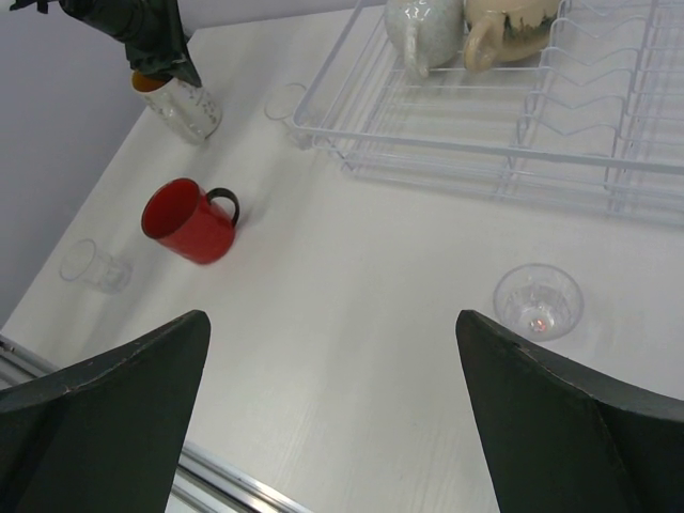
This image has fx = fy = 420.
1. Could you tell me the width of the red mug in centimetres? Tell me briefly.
About 8.2 cm, judging by the image.
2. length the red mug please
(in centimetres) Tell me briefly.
Looks like 11.5 cm.
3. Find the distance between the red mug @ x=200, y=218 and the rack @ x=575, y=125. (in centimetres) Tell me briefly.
Estimated: 44.0 cm.
